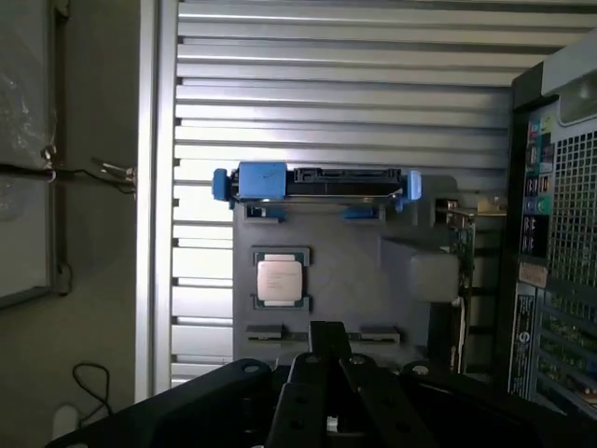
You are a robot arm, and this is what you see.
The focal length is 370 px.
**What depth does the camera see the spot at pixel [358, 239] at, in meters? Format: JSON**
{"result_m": 0.357}

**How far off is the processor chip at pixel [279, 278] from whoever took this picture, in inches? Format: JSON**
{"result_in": 13.6}

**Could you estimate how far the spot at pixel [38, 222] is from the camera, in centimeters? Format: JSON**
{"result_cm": 109.6}

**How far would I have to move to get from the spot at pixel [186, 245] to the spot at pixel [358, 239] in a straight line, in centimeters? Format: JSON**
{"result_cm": 17.3}

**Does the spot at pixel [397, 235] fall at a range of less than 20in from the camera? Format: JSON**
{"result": true}

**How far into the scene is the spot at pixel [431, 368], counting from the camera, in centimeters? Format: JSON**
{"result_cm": 10.4}

